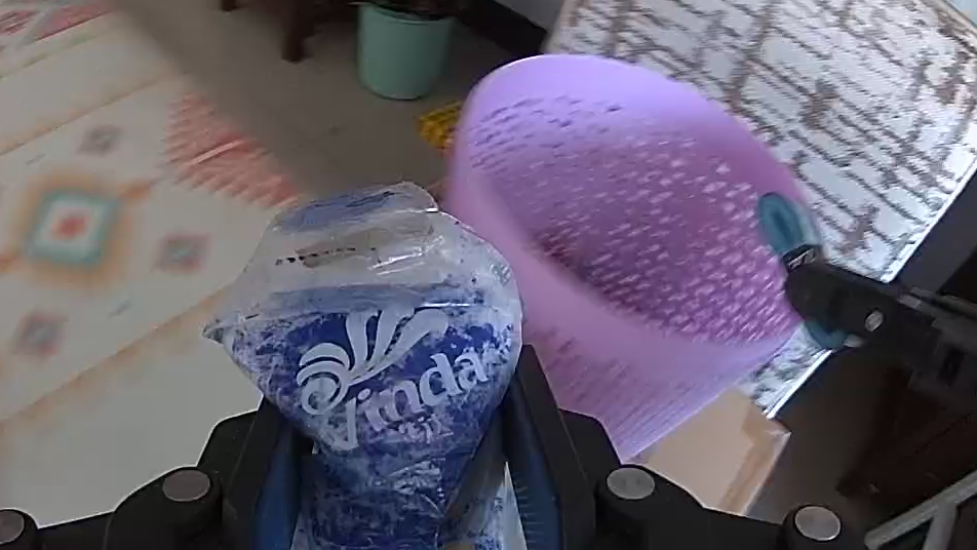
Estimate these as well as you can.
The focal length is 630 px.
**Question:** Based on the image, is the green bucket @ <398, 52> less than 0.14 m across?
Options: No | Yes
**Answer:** No

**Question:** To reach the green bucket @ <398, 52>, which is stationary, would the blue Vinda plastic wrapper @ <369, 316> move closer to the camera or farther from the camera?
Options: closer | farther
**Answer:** farther

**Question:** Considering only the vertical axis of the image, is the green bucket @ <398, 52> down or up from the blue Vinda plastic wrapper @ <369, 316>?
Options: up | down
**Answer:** up

